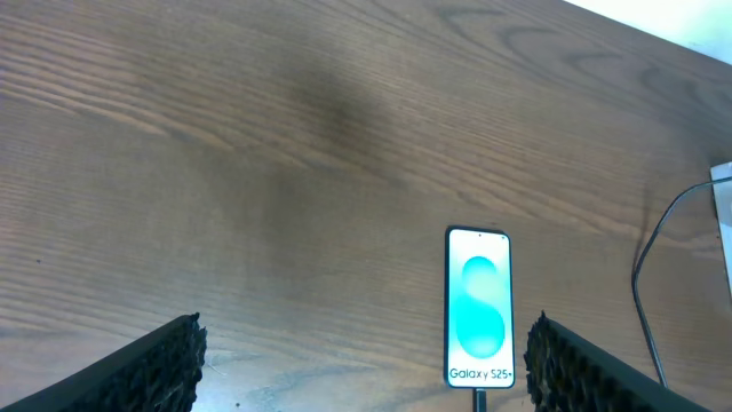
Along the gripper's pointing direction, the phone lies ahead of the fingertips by 0.23 metres.
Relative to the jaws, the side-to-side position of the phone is 0.11 metres right.
